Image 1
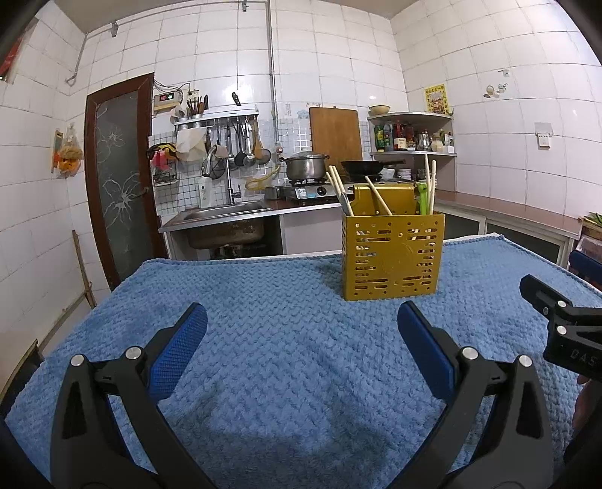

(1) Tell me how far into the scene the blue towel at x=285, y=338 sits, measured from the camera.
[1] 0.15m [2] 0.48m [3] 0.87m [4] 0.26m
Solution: [4] 0.26m
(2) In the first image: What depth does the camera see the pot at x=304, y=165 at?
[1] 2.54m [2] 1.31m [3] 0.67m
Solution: [2] 1.31m
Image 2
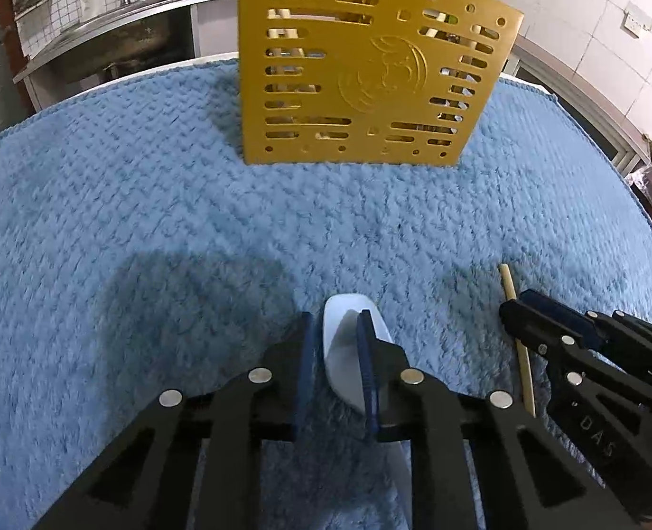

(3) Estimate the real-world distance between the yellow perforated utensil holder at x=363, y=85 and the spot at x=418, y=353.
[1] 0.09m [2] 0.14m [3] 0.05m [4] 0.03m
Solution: [2] 0.14m
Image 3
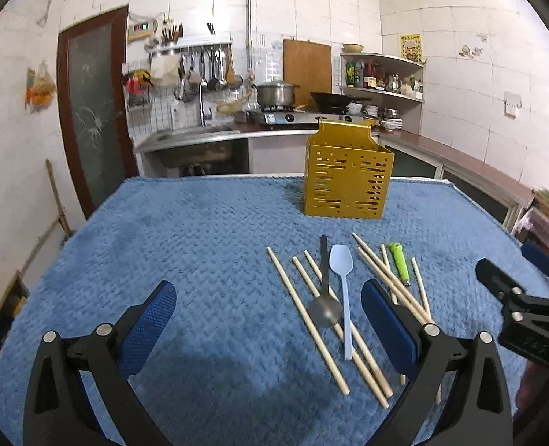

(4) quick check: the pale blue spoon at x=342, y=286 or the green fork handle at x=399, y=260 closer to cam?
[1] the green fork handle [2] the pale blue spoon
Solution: [2] the pale blue spoon
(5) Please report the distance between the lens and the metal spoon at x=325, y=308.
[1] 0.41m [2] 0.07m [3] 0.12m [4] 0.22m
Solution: [4] 0.22m
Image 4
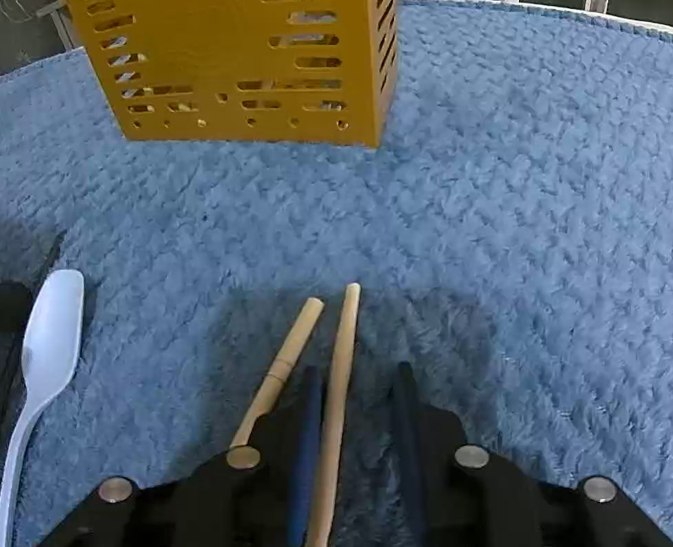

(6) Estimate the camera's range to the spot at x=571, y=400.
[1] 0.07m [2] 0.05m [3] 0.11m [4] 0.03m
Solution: [3] 0.11m
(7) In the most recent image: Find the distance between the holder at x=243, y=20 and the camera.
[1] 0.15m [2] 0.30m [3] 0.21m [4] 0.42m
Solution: [1] 0.15m
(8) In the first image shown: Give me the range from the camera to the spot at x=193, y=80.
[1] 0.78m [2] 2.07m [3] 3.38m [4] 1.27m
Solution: [4] 1.27m
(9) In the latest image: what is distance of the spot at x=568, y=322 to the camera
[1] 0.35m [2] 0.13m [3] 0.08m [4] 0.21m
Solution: [2] 0.13m
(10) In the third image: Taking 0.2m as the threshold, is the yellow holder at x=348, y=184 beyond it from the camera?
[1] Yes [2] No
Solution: [1] Yes
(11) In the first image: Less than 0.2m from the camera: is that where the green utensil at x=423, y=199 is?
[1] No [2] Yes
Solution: [1] No
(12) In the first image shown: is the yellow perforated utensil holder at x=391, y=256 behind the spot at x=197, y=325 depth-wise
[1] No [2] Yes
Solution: [2] Yes
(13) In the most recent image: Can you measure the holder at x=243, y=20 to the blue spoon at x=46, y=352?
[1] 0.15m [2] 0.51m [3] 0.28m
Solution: [1] 0.15m
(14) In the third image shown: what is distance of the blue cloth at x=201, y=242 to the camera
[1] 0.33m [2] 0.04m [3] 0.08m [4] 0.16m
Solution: [1] 0.33m
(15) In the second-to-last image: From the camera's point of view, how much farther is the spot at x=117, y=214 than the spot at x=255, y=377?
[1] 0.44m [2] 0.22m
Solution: [2] 0.22m
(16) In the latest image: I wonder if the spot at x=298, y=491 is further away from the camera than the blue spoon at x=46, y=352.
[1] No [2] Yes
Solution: [1] No
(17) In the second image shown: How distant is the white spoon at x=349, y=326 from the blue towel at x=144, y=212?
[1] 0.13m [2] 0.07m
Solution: [1] 0.13m
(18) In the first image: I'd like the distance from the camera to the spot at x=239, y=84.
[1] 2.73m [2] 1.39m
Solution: [2] 1.39m
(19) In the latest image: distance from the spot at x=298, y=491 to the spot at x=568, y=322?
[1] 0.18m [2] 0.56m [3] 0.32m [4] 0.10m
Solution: [4] 0.10m
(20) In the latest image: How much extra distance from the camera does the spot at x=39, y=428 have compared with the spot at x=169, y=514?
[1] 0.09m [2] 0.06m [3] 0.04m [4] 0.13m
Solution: [2] 0.06m
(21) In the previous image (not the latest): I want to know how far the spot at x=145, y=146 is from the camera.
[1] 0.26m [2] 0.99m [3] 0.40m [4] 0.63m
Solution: [2] 0.99m
